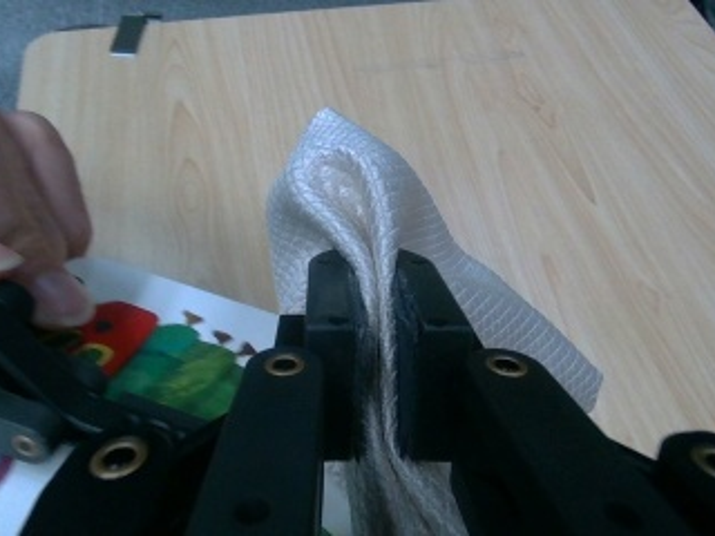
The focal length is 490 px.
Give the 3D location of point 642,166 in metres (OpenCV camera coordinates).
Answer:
(0.211, -0.076, 0.378)

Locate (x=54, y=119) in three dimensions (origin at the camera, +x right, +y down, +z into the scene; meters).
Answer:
(-0.224, -0.110, 0.340)

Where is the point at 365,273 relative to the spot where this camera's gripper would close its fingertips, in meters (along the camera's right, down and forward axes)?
(0.002, -0.005, -0.014)

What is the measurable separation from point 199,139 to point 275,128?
0.185ft

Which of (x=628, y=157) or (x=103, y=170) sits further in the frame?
(x=628, y=157)

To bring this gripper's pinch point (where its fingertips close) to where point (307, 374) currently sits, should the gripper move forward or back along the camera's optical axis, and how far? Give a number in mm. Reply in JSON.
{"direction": "back", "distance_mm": 44}

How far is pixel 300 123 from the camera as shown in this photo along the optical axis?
1.192 feet

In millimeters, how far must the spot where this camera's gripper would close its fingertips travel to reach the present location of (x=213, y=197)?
239

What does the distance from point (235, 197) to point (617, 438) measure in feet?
0.894

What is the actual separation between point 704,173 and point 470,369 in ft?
1.319

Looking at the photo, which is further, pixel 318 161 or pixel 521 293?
pixel 521 293

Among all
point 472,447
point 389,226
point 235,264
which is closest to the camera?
point 472,447

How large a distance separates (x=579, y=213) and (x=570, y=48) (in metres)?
0.177

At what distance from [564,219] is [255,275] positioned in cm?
21.5

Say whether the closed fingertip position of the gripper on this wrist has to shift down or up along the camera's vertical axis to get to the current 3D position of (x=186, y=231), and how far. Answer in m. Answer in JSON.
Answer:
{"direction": "up", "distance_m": 0.031}

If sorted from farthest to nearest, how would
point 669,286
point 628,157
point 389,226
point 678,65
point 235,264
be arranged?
1. point 678,65
2. point 628,157
3. point 669,286
4. point 235,264
5. point 389,226

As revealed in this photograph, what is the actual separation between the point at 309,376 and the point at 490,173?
12.62 inches

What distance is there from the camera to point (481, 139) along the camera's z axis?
375mm

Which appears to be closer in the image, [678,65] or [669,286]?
[669,286]

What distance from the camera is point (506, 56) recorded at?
1.383ft

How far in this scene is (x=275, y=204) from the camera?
13.6 cm

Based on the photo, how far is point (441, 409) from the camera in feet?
0.260

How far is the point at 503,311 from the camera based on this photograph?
0.526 ft

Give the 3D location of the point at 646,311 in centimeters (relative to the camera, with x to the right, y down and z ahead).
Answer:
(18.2, 2.8, 32.1)

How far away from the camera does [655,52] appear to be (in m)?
0.443

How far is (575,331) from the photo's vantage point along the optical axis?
308mm

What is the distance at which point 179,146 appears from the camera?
341mm
